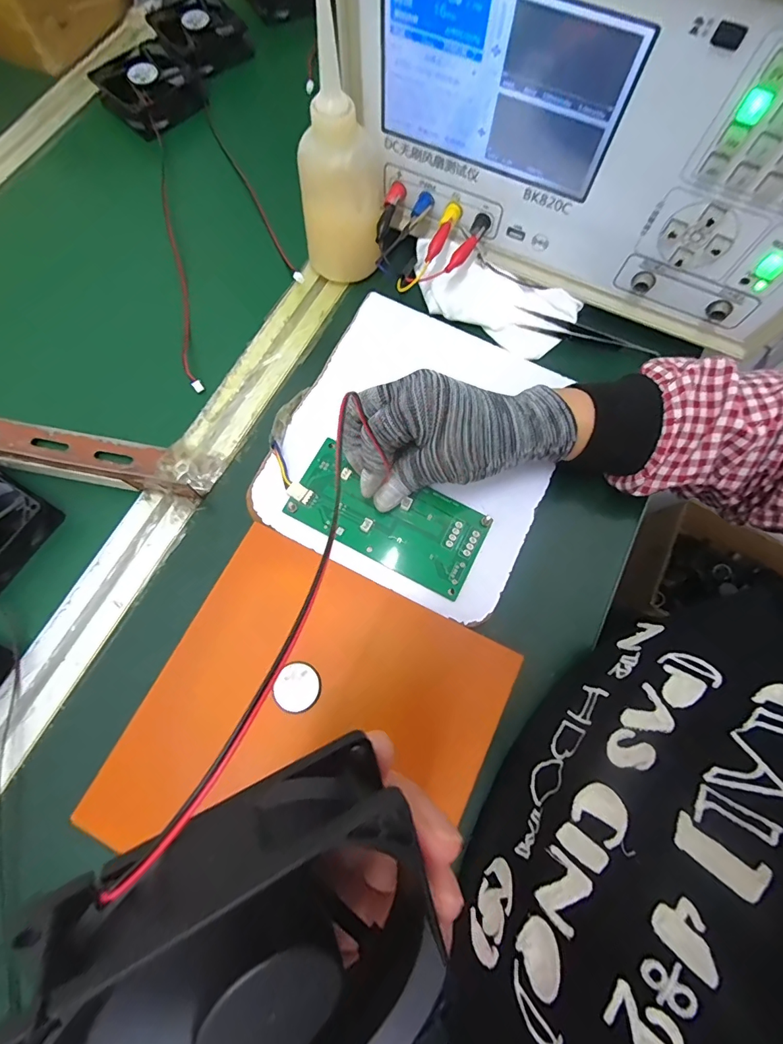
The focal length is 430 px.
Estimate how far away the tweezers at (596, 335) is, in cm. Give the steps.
Opposite edges: (521, 312), (659, 353)
Physical span parallel to the image plane ≈ 11.8 cm
Span in the image = sqrt((659 - 521)^2 + (353 - 312)^2) = 144 px
Depth = focal length * physical span / span in the image = 430 * 11.8 / 144 = 35.2 cm
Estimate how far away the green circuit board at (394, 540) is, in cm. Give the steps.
Opposite edges: (303, 475), (474, 561)
Physical span parallel to the image plane ≈ 13.5 cm
Span in the image = sqrt((474 - 303)^2 + (561 - 475)^2) = 191 px
Depth = focal length * physical span / span in the image = 430 * 13.5 / 191 = 30.4 cm
